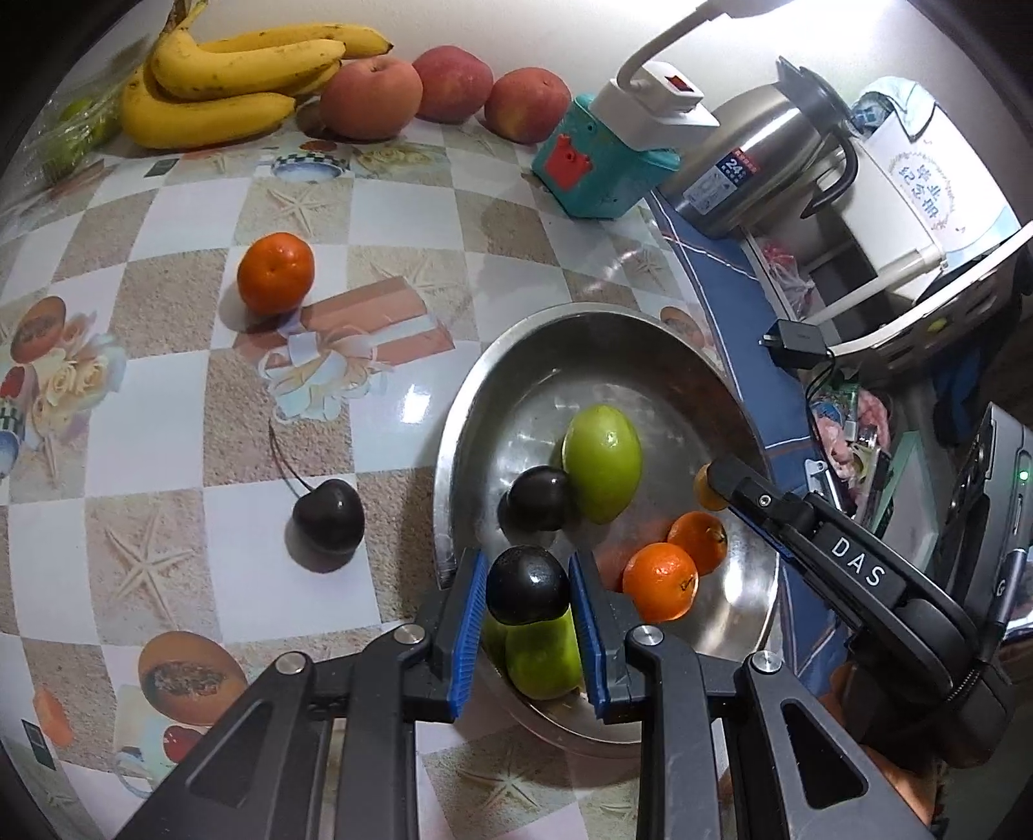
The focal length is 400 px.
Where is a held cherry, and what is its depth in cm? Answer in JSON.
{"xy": [529, 585], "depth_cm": 11.1}
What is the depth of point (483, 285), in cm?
20.6
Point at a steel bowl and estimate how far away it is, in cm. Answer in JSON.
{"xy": [516, 361], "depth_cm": 17.3}
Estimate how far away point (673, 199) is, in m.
0.372
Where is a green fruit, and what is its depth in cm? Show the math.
Position in the image: (603, 462)
Endpoints: (584, 409), (624, 510)
Apparent span = √((624 − 584)² + (510 − 409)²) = 109 px
Actual span ≈ 5.0 cm
Depth = focal length × actual span ÷ apparent span = 400 × 5.0 ÷ 109 = 18.3 cm
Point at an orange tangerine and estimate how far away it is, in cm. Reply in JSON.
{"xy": [275, 272], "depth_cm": 12.7}
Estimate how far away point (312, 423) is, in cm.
14.8
